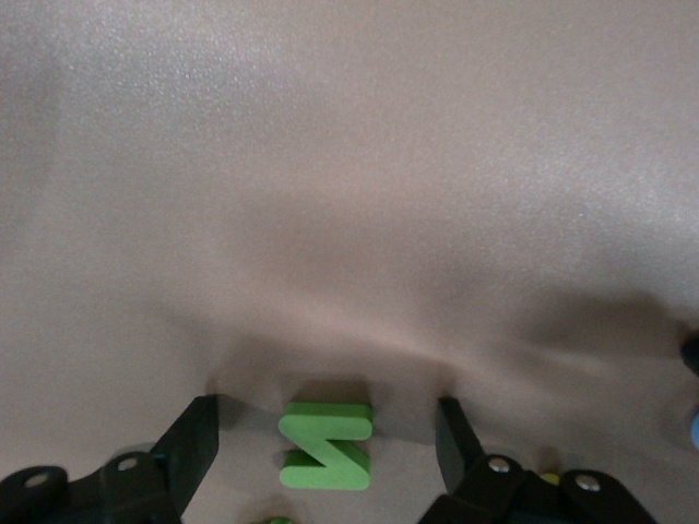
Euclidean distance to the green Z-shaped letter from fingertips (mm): 19
